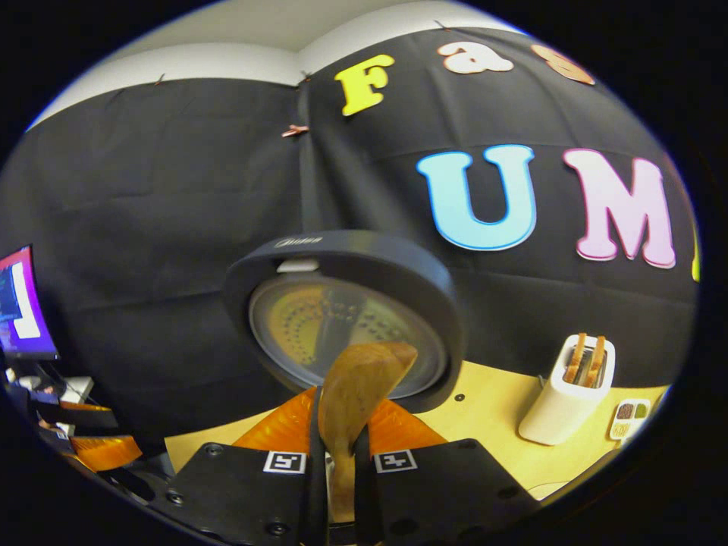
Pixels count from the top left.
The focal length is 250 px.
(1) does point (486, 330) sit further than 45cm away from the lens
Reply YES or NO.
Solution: YES
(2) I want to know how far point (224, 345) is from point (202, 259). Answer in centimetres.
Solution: Approx. 45cm
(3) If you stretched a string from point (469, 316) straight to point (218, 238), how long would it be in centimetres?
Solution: Approx. 91cm
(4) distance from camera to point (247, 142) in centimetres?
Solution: Approx. 74cm
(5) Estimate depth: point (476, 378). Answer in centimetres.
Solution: Approx. 52cm
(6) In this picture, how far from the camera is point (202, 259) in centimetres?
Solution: Approx. 82cm
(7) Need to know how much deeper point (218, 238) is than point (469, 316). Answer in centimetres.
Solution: Approx. 18cm
